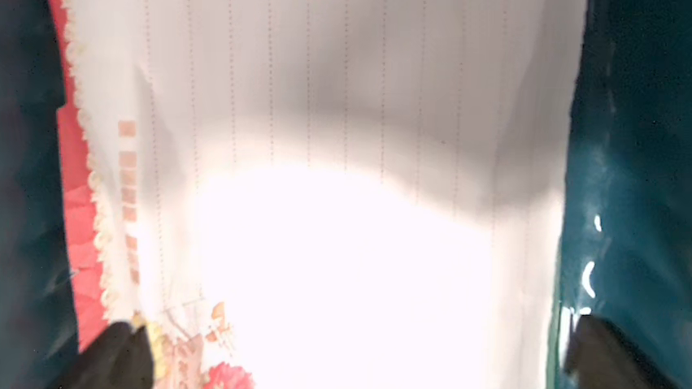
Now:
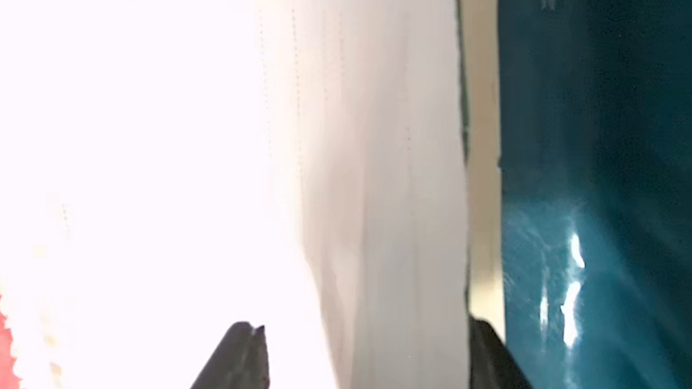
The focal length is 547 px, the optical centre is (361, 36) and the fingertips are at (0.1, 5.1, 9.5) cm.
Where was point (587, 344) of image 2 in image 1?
[608, 245]
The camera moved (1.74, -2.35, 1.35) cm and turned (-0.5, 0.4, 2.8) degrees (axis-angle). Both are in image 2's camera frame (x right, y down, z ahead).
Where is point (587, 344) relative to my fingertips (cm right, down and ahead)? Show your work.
Same point in image 1: (608, 245)
Lens distortion: small
Corrected for the turn = (608, 245) rotated by (0.5, -0.4, -2.8) degrees = (612, 227)
Shift in y = 227 - 344 = -117 px
Pixels from centre = 227 - 36 = 191 px
Depth = (focal length * move down - pixels from centre * move ahead) / shift = (547 * (-2.35) - 191 * 1.35) / (-117) = (-1285.45 - 257.85) / (-117) = -1543.3 / (-117) = 13.2 cm
Right of the camera ≈ 5.5 cm
Down from the camera ≈ 7.0 cm
Offset = (right, down, depth) - fingertips = (5.5, 7.0, 13.2) - (0.1, 5.1, 9.5) = (5.4, 1.9, 3.7) cm
Between the fingers? no
